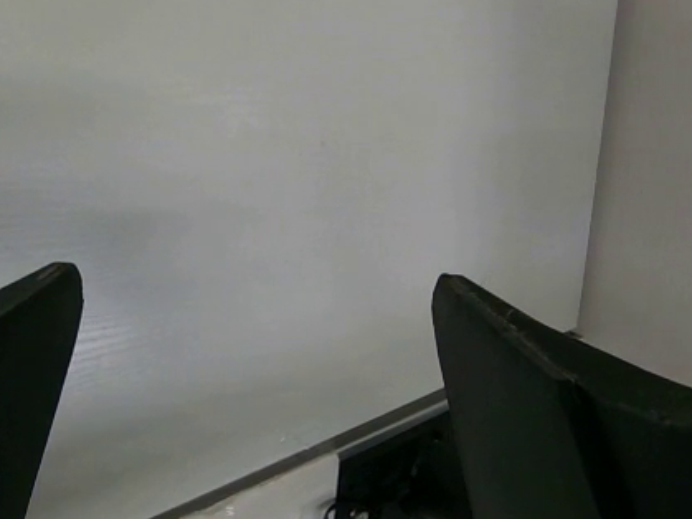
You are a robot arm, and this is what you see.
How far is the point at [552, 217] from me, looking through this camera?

The z-distance from the camera to the point at [552, 217] is 25.1in.

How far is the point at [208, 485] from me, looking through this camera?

The z-distance from the camera to the point at [208, 485] is 14.3in.

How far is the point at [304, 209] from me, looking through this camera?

The z-distance from the camera to the point at [304, 209] is 14.9in.

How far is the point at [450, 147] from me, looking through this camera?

The z-distance from the camera to the point at [450, 147] is 19.0in.

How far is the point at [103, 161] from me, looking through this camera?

The z-distance from the camera to the point at [103, 161] is 10.8in.

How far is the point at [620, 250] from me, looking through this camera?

The z-distance from the camera to the point at [620, 250] is 27.8in.

